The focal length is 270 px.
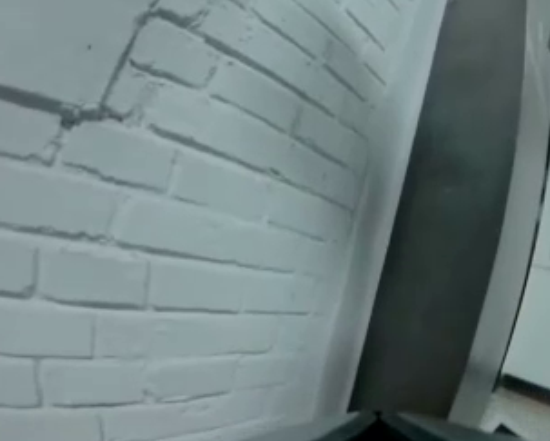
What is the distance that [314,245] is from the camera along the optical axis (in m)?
0.433

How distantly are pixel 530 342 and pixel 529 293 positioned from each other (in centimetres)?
50.7

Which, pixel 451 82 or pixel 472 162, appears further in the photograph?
pixel 451 82

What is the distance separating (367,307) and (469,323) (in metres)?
0.195

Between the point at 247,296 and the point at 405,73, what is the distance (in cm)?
51.2

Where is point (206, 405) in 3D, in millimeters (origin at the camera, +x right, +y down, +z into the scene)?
(-114, 256, 346)

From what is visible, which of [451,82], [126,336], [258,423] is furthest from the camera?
[451,82]

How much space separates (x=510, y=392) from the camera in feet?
5.496

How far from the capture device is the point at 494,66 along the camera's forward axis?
390mm

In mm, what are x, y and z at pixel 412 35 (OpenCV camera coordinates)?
(259, -410, 499)

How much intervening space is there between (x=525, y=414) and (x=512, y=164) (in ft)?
9.257

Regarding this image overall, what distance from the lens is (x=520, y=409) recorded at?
1.459m

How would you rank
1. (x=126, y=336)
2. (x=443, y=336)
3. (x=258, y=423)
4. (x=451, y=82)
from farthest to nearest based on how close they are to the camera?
1. (x=451, y=82)
2. (x=258, y=423)
3. (x=443, y=336)
4. (x=126, y=336)

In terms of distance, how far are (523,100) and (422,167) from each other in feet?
0.721

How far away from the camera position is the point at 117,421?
0.283 m

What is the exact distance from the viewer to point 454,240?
1.238 feet

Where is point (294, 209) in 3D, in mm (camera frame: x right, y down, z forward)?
(29, -16, 409)

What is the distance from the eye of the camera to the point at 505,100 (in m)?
0.360

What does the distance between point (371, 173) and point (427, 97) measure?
21.4 centimetres

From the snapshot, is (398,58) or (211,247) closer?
(211,247)

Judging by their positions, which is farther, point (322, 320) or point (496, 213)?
point (322, 320)

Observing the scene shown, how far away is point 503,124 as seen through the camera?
1.162 feet

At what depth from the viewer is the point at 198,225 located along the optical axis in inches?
13.43
